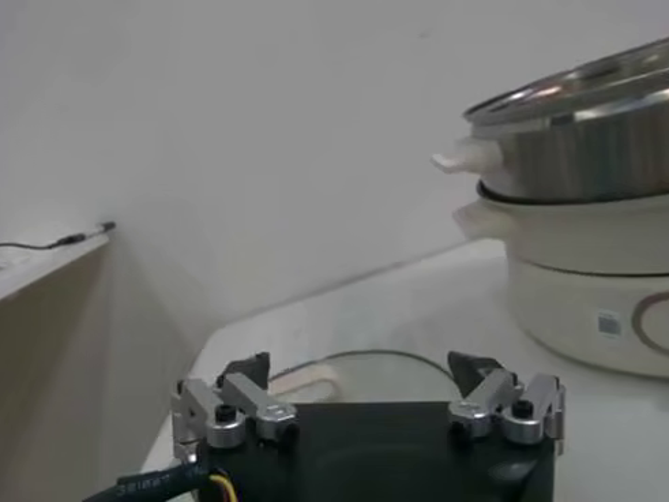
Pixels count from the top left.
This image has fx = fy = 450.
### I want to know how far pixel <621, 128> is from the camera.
26.9 cm

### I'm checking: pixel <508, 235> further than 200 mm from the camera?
yes

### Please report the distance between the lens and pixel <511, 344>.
43.6 cm

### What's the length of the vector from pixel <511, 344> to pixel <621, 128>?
23.5 cm

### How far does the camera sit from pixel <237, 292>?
74.6 cm

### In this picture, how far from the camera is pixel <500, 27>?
64.3 cm

